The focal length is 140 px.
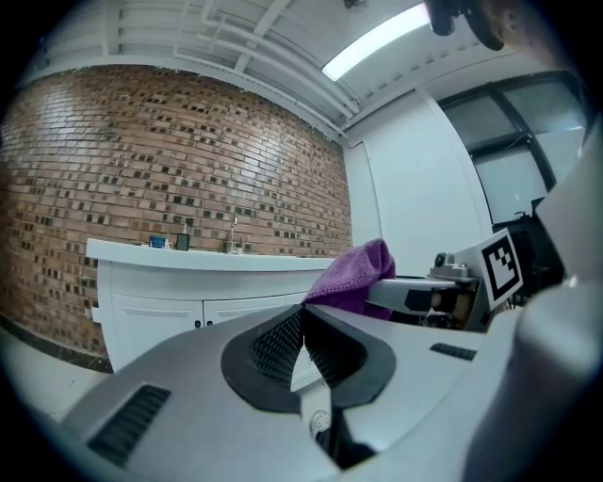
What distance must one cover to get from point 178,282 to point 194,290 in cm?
5.1

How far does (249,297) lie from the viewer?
434 millimetres

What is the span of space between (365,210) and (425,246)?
0.75 meters

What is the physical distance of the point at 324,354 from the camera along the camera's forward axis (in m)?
0.08

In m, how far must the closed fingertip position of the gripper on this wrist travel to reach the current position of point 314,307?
0.01

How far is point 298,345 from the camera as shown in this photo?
0.10 meters

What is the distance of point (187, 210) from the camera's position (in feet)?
2.27

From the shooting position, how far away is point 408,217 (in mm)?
1144

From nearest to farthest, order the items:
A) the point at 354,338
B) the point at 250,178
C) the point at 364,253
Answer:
the point at 354,338 → the point at 364,253 → the point at 250,178

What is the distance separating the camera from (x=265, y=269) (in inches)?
17.42

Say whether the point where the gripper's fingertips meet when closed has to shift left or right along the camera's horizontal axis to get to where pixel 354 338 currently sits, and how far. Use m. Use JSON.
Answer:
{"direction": "right", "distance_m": 0.018}

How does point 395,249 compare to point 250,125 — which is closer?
point 250,125

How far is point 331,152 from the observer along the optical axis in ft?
5.48

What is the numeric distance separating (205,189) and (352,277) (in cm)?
97.6

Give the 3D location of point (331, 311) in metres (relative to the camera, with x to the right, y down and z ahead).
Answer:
(0.021, 0.053, 0.094)

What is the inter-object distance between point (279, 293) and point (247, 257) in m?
0.19

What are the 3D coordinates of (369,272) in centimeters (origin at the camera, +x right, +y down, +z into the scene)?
(5.9, 3.1, 11.5)

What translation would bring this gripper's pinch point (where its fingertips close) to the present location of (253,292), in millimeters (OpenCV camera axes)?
(-169, 133, 337)

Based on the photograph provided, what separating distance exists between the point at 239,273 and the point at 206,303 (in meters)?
0.14

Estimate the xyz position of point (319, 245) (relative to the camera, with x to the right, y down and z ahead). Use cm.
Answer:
(16.7, 7.5, 130.2)

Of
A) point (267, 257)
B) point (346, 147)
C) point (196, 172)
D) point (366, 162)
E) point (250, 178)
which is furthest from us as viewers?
point (346, 147)

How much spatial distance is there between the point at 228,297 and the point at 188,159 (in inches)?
35.61

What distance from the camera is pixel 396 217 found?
48.83 inches

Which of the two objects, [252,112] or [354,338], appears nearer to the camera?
[354,338]

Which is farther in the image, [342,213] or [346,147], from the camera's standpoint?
[346,147]

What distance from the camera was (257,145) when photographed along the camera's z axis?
1.03 metres

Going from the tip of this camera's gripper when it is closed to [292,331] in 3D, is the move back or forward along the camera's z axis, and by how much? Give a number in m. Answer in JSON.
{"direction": "back", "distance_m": 0.022}
